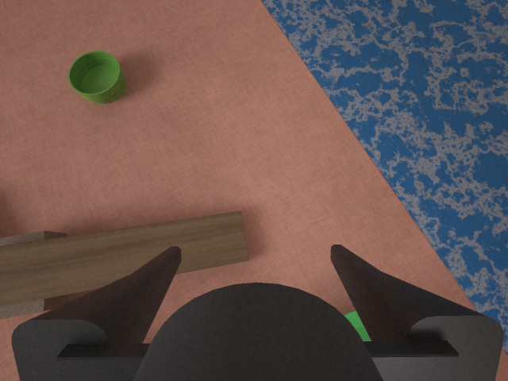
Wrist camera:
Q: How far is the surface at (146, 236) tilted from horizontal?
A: about 10°
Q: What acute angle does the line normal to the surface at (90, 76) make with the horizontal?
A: about 88°
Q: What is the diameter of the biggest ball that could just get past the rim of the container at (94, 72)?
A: about 2 inches
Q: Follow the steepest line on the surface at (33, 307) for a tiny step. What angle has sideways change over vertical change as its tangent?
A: about 90°
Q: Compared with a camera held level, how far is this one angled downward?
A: about 76°
